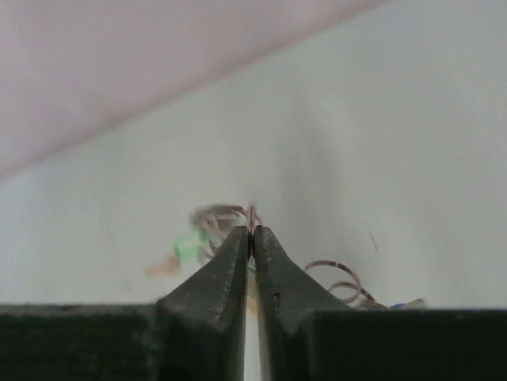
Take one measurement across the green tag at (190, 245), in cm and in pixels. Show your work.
True size ≈ 4.6 cm
Edges: (174, 252), (207, 238)
Apparent size = √((207 − 174)² + (252 − 238)²) = 36 px
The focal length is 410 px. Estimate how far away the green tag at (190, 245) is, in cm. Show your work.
Distance = focal length × true size ÷ apparent size = 410 × 4.6 ÷ 36 = 52.4 cm
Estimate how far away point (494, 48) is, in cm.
44.3
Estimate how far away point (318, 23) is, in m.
0.555
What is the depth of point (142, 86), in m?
0.604
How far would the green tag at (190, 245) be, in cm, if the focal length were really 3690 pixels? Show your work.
Distance = focal length × true size ÷ apparent size = 3690 × 4.6 ÷ 36 = 471.5 cm
